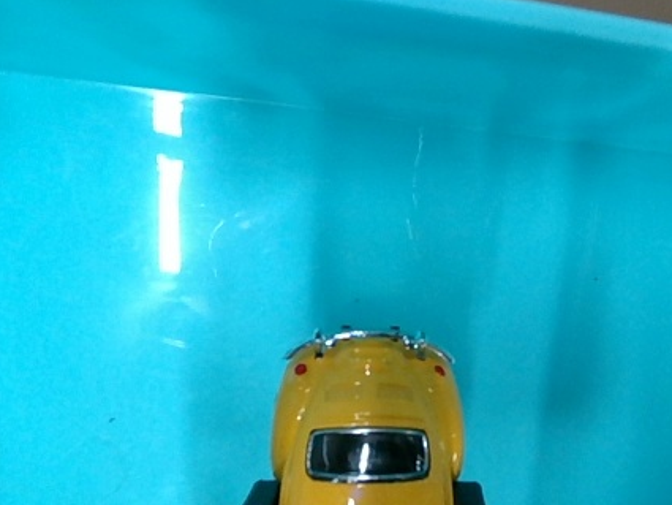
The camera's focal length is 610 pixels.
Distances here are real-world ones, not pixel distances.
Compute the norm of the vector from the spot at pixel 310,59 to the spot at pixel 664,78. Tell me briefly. I get 7.3 centimeters.
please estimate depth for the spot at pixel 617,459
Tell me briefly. 21.1 centimeters or so.
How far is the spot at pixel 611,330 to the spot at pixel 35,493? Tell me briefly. About 19.6 centimeters apart.
